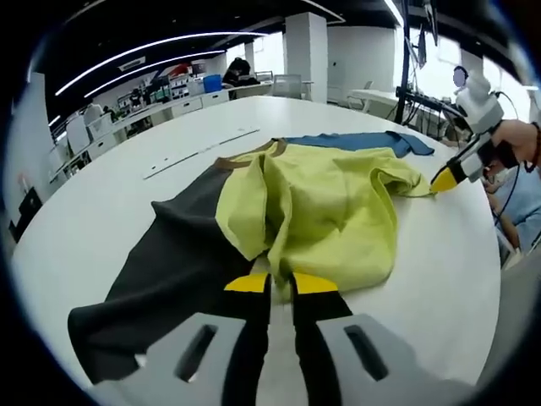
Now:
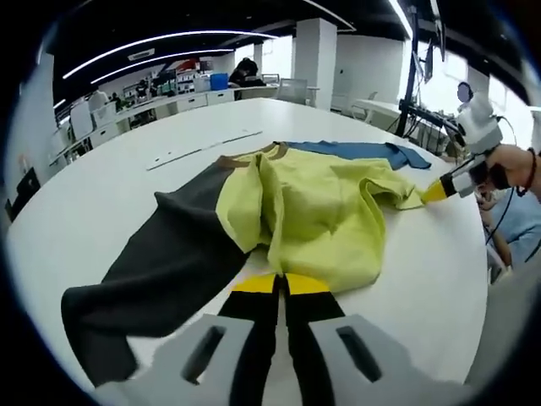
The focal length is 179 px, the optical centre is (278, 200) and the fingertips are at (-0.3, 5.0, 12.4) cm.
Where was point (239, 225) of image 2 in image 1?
[242, 231]
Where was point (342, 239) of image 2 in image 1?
[352, 236]
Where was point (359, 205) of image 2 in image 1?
[369, 198]
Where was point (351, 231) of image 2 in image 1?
[361, 226]
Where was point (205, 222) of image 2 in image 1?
[205, 230]
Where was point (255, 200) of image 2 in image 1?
[259, 202]
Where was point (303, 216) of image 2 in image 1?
[309, 215]
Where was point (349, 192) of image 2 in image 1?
[356, 185]
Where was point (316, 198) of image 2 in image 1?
[321, 194]
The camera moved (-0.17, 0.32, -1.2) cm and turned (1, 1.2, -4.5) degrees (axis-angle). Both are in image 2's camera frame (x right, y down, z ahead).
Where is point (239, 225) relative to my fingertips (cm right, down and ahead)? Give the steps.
Same point in image 1: (242, 231)
Lens distortion: small
Without the rotation = (242, 231) rotated by (-1, -1.2, 4.5) degrees = (236, 231)
Shift in y = 231 - 225 = 6 px, too small to triangulate
Depth by eye ≈ 14.0 cm
Right of the camera = (x - centre x) × depth / focal length = (239 - 278) × 14.0 / 179 = -3.1 cm
Down from the camera = (y - centre y) × depth / focal length = (225 - 200) × 14.0 / 179 = 2.0 cm
From the fingertips = (right, down, depth) - fingertips = (-3.1, 2.0, 14.0) - (-0.3, 5.0, 12.4) = (-2.8, -3.0, 1.6) cm
Would closing now pinch that exact spot? no
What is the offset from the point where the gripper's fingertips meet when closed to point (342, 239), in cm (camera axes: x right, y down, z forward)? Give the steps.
Same point in image 1: (352, 236)
Lens distortion: small
Without the rotation = (352, 236) rotated by (-1, -1.2, 4.5) degrees = (345, 244)
Shift in y = 244 - 239 = 5 px, too small to triangulate
Depth by eye ≈ 15.1 cm
Right of the camera ≈ 5.7 cm
Down from the camera ≈ 3.6 cm
From the fingertips = (right, down, depth) - fingertips = (5.7, 3.6, 15.1) - (-0.3, 5.0, 12.4) = (6.0, -1.4, 2.7) cm
Would closing now pinch that exact spot? no
